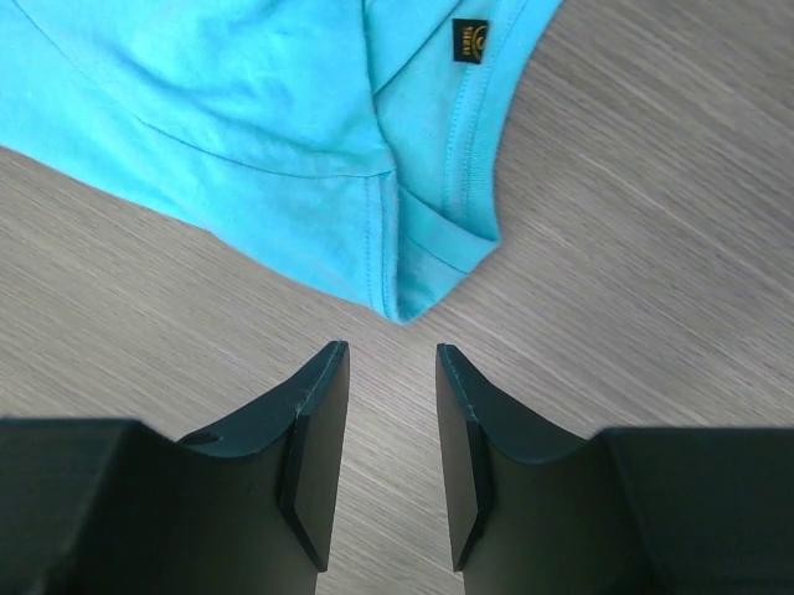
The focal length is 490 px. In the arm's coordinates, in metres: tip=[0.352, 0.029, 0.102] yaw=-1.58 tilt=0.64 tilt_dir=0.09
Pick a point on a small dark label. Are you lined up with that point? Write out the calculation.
Small dark label: at (469, 31)
Where the gripper would land if lowered vertically: (404, 298)
Offset right in the picture ≈ 0.025 m
Offset up in the picture ≈ 0.112 m
Picture right, in the arm's axes = (cos(yaw), sin(yaw)) = (cos(-1.58), sin(-1.58)) = (-0.009, -1.000)
Picture up, in the arm's axes = (-sin(yaw), cos(yaw)) = (1.000, -0.009)
Move = offset right × picture right + offset up × picture up = 0.025 × (-0.009, -1.000) + 0.112 × (1.000, -0.009) = (0.112, -0.026) m
Target = tip + move = (0.352, 0.029) + (0.112, -0.026) = (0.464, 0.003) m
Length of the move = √(0.112² + (-0.026)²) = 0.115 m
Lined up (within 0.02 m)? 0.115 ≥ 0.02, so no
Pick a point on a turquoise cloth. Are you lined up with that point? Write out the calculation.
Turquoise cloth: at (318, 133)
Where the gripper would land if lowered vertically: (404, 298)
Offset right in the picture ≈ -0.037 m
Offset up in the picture ≈ 0.072 m
Picture right, in the arm's axes = (cos(yaw), sin(yaw)) = (cos(-1.58), sin(-1.58)) = (-0.009, -1.000)
Picture up, in the arm's axes = (-sin(yaw), cos(yaw)) = (1.000, -0.009)
Move = offset right × picture right + offset up × picture up = -0.037 × (-0.009, -1.000) + 0.072 × (1.000, -0.009) = (0.072, 0.036) m
Target = tip + move = (0.352, 0.029) + (0.072, 0.036) = (0.424, 0.065) m
Length of the move = √(0.072² + 0.036²) = 0.080 m
Lined up (within 0.02 m)? 0.080 ≥ 0.02, so no
